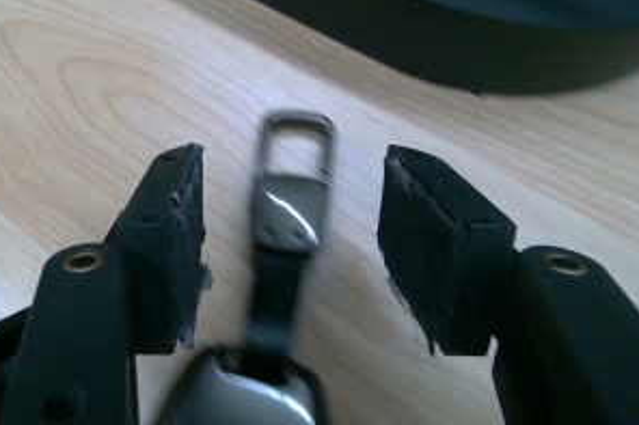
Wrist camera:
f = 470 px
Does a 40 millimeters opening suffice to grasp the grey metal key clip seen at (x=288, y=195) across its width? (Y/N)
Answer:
Y
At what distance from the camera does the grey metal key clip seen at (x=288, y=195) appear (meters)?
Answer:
Depth: 0.122 meters.
